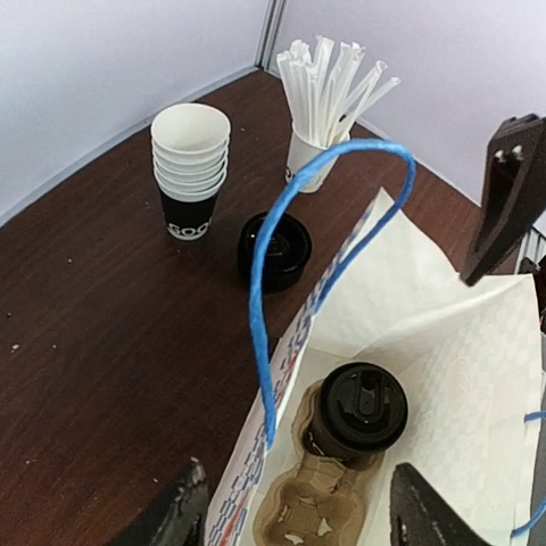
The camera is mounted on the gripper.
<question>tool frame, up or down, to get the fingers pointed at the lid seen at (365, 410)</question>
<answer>Down</answer>
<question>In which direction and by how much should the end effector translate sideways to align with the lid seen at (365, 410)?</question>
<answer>Right by 2.3 in</answer>
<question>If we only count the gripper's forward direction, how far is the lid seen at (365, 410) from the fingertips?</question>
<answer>7.3 in</answer>
